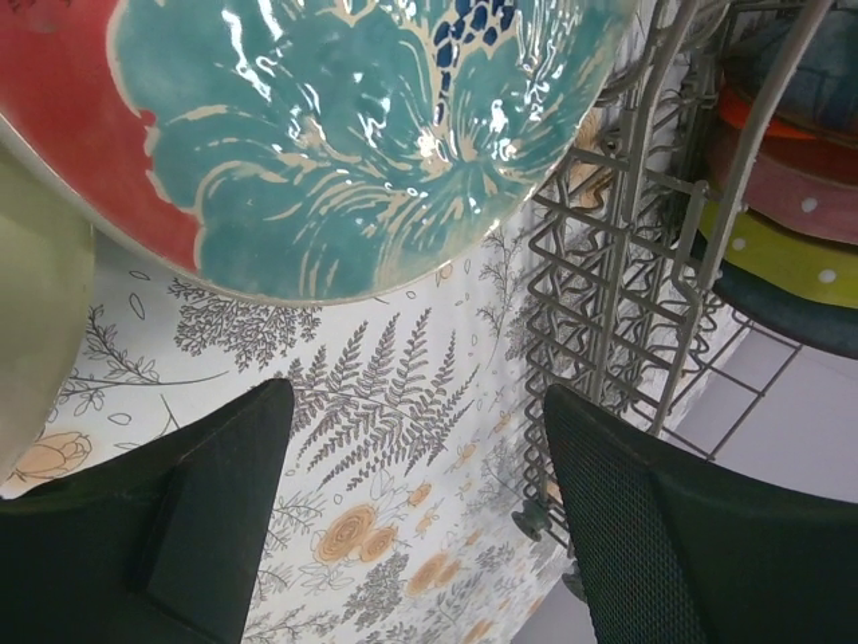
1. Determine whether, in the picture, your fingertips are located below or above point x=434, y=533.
In the picture, the fingertips are above point x=434, y=533.
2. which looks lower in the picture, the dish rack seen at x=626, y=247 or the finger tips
The finger tips are lower in the picture.
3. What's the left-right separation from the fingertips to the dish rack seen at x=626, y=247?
8.5 centimetres right, roughly.
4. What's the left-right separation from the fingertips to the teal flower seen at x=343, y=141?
2.1 centimetres left, roughly.
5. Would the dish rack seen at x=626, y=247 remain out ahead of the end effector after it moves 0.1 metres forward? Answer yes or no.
no
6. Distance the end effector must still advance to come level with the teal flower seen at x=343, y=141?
5.6 centimetres in the pointing direction.
